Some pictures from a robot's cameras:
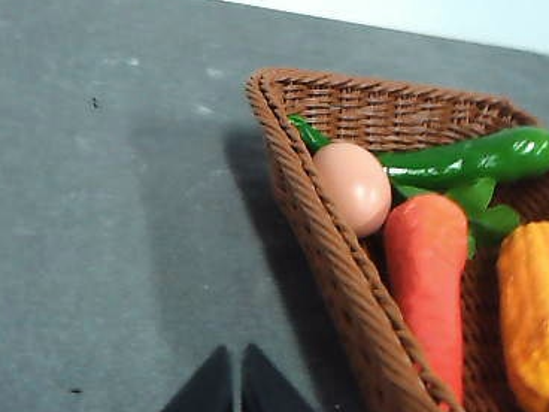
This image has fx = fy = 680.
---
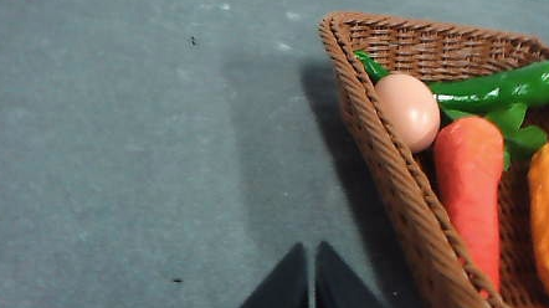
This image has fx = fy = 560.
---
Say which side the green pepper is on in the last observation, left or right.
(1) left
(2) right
2

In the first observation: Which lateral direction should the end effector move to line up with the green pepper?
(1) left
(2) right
2

